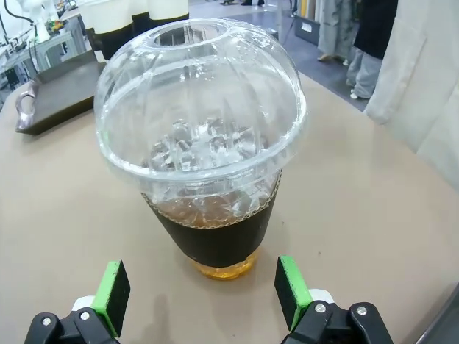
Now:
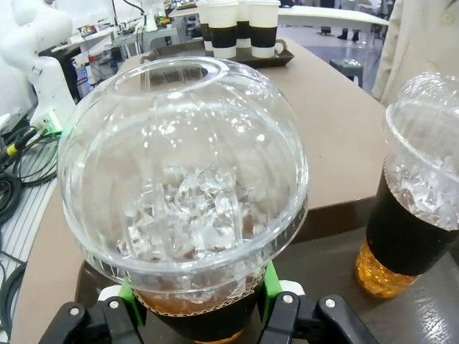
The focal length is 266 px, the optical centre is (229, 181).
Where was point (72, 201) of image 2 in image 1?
moved
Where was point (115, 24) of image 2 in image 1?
[6, 43]
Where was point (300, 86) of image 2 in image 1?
hidden
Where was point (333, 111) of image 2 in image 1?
[304, 142]
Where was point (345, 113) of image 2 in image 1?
[322, 142]
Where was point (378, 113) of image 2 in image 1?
[362, 129]
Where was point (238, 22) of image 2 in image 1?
[134, 16]
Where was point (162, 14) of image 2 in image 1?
[55, 18]
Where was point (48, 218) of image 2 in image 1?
out of view
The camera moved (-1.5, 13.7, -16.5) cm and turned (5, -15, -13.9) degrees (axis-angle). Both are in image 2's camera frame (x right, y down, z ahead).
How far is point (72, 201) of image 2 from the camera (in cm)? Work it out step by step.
In image 1: it moved, so can't triangulate
Depth by eye ≈ 7.5 cm
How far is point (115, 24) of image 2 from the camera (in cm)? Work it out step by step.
In image 1: (6, 43)
Lens distortion: too large to triangulate
Depth by eye ≈ 212.0 cm
